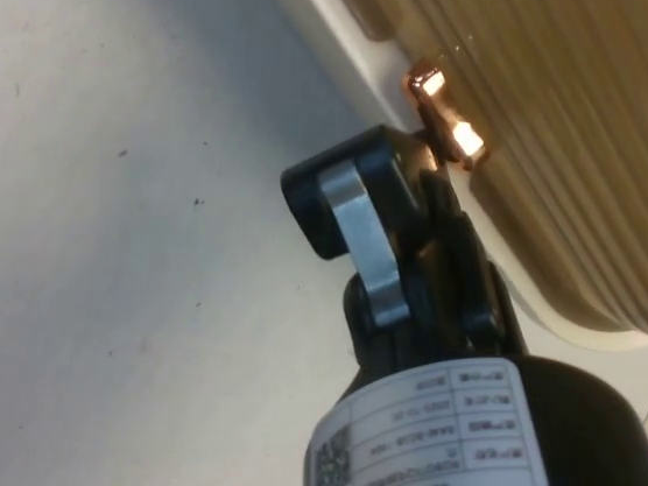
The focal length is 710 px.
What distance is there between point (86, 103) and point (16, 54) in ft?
0.120

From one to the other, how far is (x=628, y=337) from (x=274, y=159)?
7.90 inches

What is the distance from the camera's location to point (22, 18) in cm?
32.8

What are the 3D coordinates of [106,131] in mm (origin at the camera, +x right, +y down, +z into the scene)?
(-108, -55, 355)

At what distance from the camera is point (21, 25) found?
328 mm

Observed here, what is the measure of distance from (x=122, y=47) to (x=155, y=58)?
0.016 m

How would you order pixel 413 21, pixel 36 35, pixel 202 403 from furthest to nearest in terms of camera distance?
pixel 202 403
pixel 36 35
pixel 413 21

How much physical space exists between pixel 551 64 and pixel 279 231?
0.214 metres

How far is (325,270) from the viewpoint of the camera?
42.2 centimetres

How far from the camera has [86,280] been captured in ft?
1.229

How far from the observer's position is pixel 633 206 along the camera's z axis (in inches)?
9.54

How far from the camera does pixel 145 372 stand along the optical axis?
1.320ft

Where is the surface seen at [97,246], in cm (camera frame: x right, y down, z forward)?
(-11.8, 0.2, 37.1)

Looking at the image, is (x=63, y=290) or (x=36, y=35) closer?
(x=36, y=35)

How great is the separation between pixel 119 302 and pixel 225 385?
84 millimetres

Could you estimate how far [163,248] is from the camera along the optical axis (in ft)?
1.259

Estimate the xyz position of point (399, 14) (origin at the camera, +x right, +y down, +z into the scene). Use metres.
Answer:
(0.025, -0.076, 0.241)

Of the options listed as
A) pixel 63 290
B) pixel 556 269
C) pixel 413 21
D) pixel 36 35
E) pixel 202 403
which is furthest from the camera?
pixel 202 403

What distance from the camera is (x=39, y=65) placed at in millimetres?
336

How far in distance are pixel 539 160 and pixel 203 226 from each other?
0.196 metres

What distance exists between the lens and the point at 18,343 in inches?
14.66

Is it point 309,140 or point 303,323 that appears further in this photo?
point 303,323

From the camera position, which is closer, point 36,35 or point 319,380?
point 36,35
